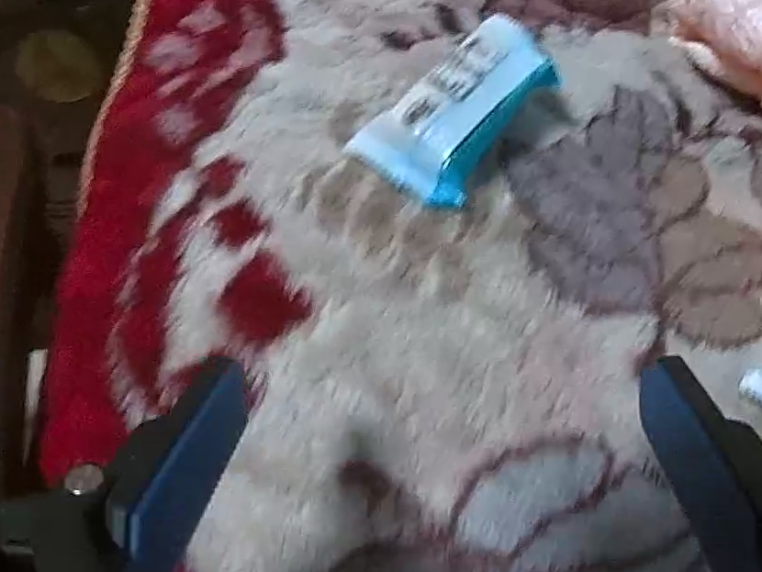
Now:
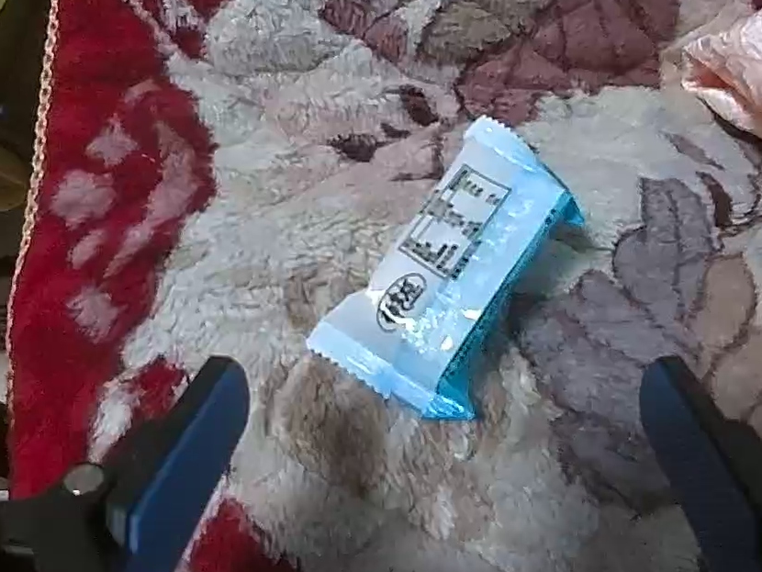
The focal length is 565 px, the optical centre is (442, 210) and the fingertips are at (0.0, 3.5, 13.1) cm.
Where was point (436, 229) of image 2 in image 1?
[451, 72]
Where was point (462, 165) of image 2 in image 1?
[475, 37]
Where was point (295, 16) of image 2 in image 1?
out of view
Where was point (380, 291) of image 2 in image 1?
[404, 107]
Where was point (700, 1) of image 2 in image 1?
out of view
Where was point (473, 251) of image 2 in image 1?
[475, 88]
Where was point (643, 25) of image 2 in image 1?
out of view
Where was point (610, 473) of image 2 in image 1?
[569, 276]
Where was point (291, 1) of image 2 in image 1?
out of view
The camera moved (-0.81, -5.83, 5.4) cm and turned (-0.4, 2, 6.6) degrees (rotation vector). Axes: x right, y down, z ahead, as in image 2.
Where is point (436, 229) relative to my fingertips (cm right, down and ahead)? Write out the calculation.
In image 1: (451, 72)
Lens distortion: small
Without the rotation = (451, 72) rotated by (0.4, -2, -6.6) degrees = (415, 69)
Parallax in y = 69 - 229 = -160 px
Pixels from centre = 69 - 210 = -141 px
Depth = (focal length * move down - pixels from centre * move ahead) / parallax = (565 * (-5.83) - (-141) * 5.4) / (-160) = (-3293.95 - (-761.4)) / (-160) = -2532.55 / (-160) = 15.8 cm
Right of the camera = (x - centre x) * depth / focal length = (436 - 442) * 15.8 / 565 = -0.2 cm
Down from the camera = (y - centre y) * depth / focal length = (229 - 210) * 15.8 / 565 = 0.5 cm
Offset = (right, down, depth) - fingertips = (-0.2, 0.5, 15.8) - (0.0, 3.5, 13.1) = (-0.2, -3.0, 2.7) cm
If I closed now, would that point be between the fingertips? no
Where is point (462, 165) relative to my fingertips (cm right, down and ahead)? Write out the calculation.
In image 1: (475, 37)
Lens distortion: small
Without the rotation = (475, 37) rotated by (0.4, -2, -6.6) degrees = (435, 31)
Parallax in y = 31 - 165 = -134 px
Pixels from centre = 31 - 210 = -179 px
Depth = (focal length * move down - pixels from centre * move ahead) / parallax = (565 * (-5.83) - (-179) * 5.4) / (-134) = (-3293.95 - (-966.6)) / (-134) = -2327.35 / (-134) = 17.4 cm
Right of the camera = (x - centre x) * depth / focal length = (462 - 442) * 17.4 / 565 = 0.6 cm
Down from the camera = (y - centre y) * depth / focal length = (165 - 210) * 17.4 / 565 = -1.4 cm
Offset = (right, down, depth) - fingertips = (0.6, -1.4, 17.4) - (0.0, 3.5, 13.1) = (0.6, -4.9, 4.3) cm
If I closed now, would that point be between the fingertips? no
